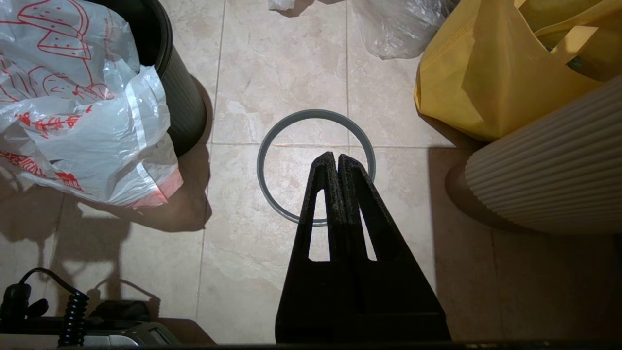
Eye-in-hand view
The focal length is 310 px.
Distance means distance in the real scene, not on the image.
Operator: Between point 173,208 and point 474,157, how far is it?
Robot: about 0.601m
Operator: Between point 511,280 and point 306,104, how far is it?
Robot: about 0.572m
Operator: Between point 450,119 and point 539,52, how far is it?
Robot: about 0.241m
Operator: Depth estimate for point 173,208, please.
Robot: about 0.651m
